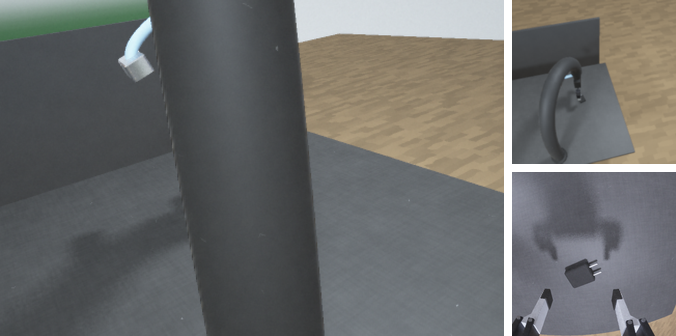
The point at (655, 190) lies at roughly 17.0 cm from the camera.
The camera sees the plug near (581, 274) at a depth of 20.5 cm.
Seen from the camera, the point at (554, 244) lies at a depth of 19.9 cm.
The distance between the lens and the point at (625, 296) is 24.9 cm.
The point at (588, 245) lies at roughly 20.3 cm from the camera.
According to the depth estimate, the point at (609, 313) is 26.7 cm from the camera.
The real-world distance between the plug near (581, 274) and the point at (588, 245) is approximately 5.5 cm.
